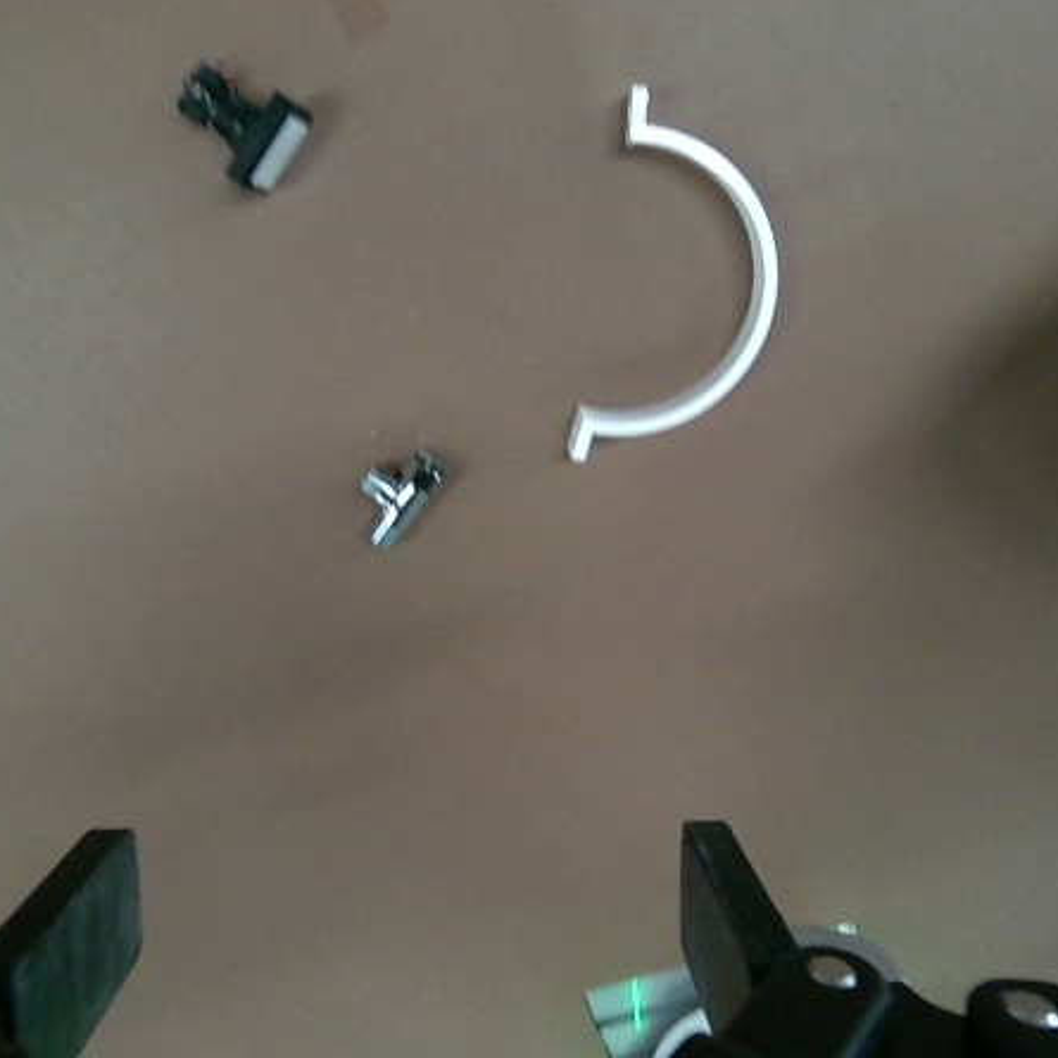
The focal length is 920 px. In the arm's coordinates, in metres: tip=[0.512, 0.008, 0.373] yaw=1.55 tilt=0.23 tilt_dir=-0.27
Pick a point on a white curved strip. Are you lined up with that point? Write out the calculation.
White curved strip: at (669, 414)
Going straight down, the gripper lands at: (493, 400)
Error right in the picture ≈ 0.097 m
Error up in the picture ≈ -0.005 m
Picture right, in the arm's axes = (cos(yaw), sin(yaw)) = (cos(1.55), sin(1.55)) = (0.021, 1.000)
Picture up, in the arm's axes = (-sin(yaw), cos(yaw)) = (-1.000, 0.021)
Move = error right × picture right + error up × picture up = 0.097 × (0.021, 1.000) + (-0.005) × (-1.000, 0.021) = (0.007, 0.097) m
Goal = tip + move = (0.512, 0.008) + (0.007, 0.097) = (0.519, 0.105) m
Length of the move = √(0.007² + 0.097²) = 0.097 m
Lined up (within 0.02 m)? 0.097 ≥ 0.02, so no
